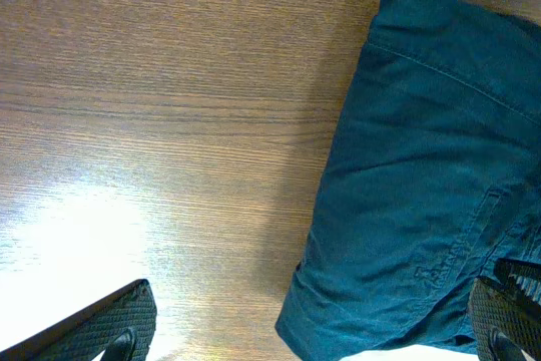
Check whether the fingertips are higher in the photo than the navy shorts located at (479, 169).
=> No.
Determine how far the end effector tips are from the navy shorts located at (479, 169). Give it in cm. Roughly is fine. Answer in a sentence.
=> The separation between the fingertips and the navy shorts located at (479, 169) measures 21 cm.
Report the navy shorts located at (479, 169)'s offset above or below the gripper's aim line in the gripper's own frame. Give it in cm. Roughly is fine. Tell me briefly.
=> Move 3 cm down.
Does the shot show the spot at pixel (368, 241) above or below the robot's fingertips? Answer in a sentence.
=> The spot at pixel (368, 241) appears above the robot's fingertips in the shot.
